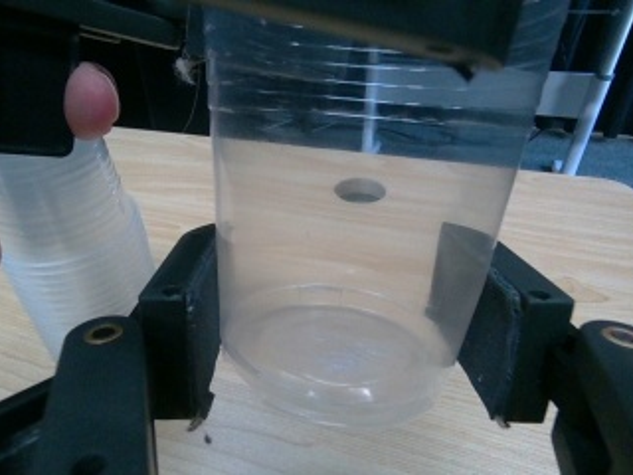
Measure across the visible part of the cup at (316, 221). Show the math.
Real span ≈ 4.7 cm
Edge pixels: (217, 211), (494, 241)
Span in pixels = √((494 - 217)² + (241 - 211)²) = 279 px
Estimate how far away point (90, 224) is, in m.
0.20
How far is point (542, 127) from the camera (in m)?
1.92
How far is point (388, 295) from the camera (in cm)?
7.0
